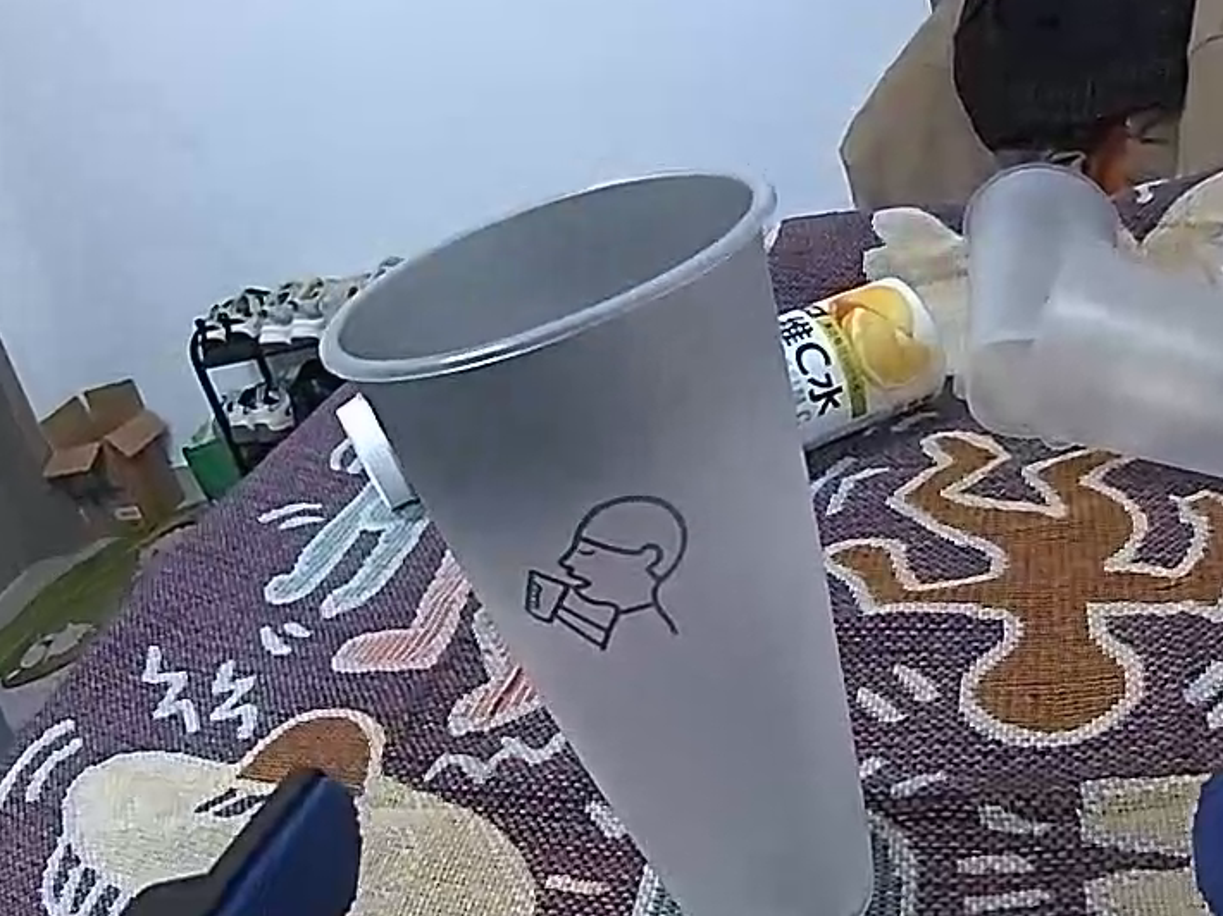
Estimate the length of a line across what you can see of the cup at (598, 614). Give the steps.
Real span: about 14.5 cm
Opposite edges: (536, 207), (633, 838)
Span in the image = sqrt((633 - 536)^2 + (838 - 207)^2) = 638 px
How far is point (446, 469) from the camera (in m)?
0.172
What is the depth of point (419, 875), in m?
0.305
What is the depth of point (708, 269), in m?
0.164
